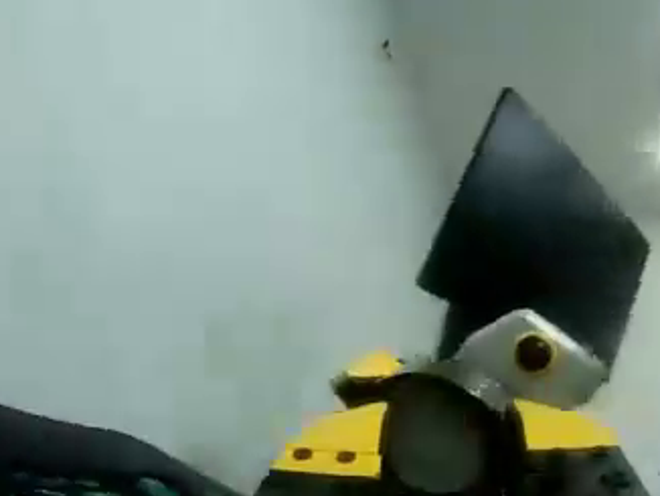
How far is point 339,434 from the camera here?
9.4cm

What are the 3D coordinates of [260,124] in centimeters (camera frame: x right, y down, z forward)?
(-18.1, -29.5, 102.0)

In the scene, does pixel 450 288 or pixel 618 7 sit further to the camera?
pixel 618 7

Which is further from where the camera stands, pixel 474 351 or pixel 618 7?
pixel 618 7

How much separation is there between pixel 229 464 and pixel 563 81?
71.46 inches

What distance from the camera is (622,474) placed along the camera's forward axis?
0.193ft

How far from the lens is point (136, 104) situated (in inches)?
27.43

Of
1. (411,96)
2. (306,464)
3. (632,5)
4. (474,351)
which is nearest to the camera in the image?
(306,464)

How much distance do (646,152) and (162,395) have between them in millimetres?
2045

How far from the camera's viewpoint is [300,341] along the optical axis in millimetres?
1313

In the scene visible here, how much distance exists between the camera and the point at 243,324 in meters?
1.07

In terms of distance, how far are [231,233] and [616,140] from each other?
165.3cm

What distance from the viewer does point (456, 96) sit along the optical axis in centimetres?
182.4

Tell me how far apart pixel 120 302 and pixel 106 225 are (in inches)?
5.64

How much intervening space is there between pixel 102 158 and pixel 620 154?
1.99 meters

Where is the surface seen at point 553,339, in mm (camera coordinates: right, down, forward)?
(122, 54, 214)

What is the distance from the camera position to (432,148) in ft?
7.12

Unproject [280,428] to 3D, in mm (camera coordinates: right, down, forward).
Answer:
(-176, 548, 1244)

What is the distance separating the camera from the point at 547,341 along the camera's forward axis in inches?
8.46

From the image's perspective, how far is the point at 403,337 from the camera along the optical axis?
2.14m

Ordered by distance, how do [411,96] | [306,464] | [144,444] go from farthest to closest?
[411,96]
[144,444]
[306,464]

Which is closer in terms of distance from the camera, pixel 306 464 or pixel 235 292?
pixel 306 464

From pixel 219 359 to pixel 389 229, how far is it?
40.39 inches
